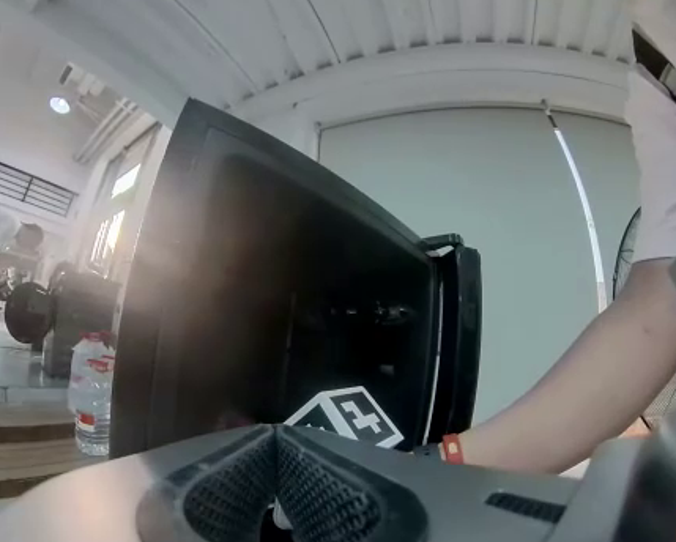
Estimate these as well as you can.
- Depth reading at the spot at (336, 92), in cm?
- 179cm
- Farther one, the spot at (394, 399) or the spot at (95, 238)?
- the spot at (95, 238)
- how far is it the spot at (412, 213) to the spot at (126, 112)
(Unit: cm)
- 596cm
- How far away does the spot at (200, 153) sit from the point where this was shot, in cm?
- 14cm
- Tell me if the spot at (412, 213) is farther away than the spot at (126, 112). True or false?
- false
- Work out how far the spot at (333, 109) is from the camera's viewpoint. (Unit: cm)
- 191cm
